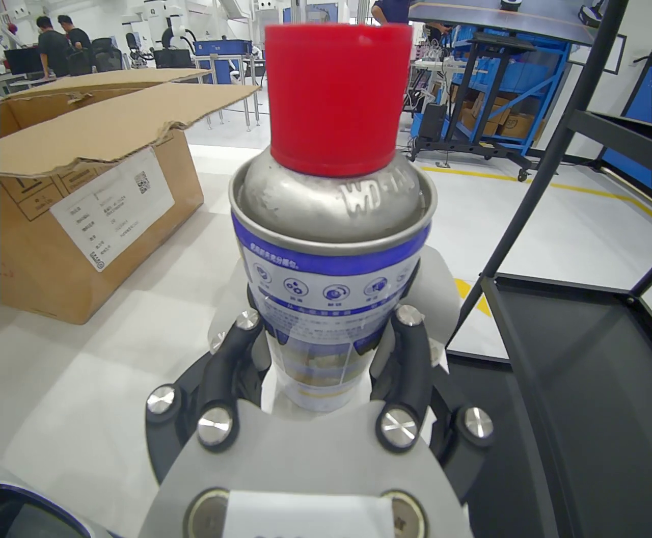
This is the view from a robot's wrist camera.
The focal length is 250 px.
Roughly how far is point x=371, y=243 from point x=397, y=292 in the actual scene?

3.0 cm.

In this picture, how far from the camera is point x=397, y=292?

8.1 cm.

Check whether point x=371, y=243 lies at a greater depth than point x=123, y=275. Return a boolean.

False

